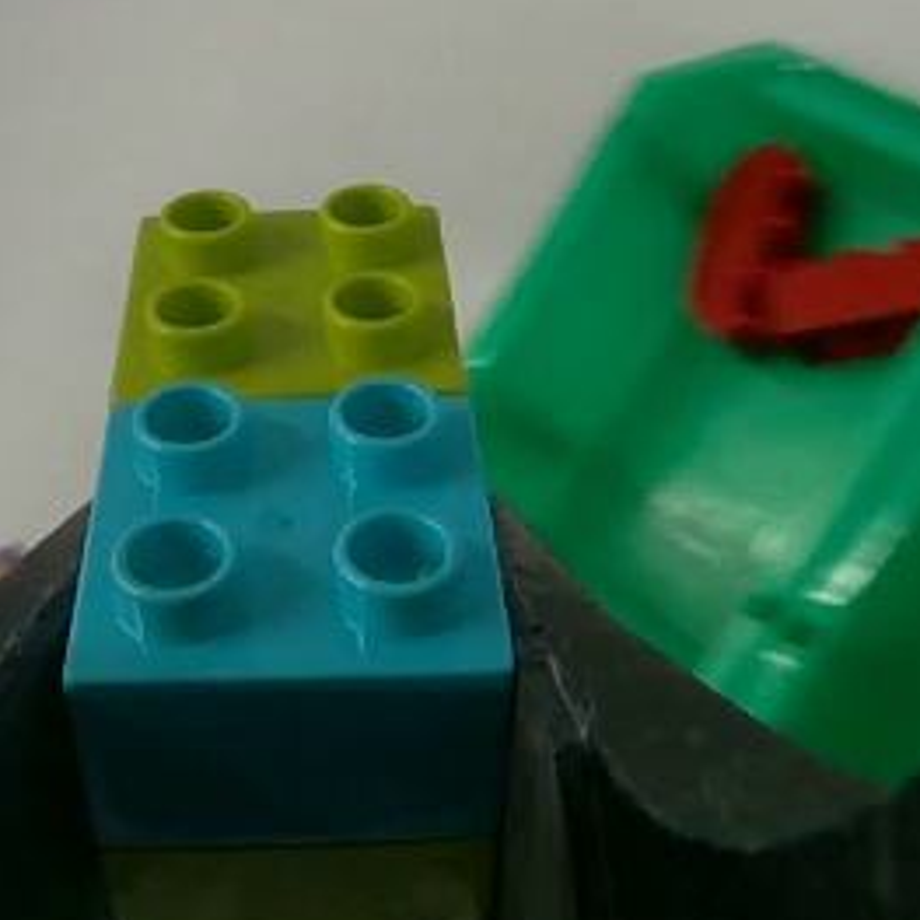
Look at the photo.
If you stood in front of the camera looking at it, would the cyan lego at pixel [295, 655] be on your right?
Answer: yes
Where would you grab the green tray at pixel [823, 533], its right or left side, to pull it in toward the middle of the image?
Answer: left
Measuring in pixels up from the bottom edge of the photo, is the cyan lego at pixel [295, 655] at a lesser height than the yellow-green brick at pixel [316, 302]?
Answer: yes
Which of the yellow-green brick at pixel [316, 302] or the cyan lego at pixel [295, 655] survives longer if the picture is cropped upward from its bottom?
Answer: the yellow-green brick
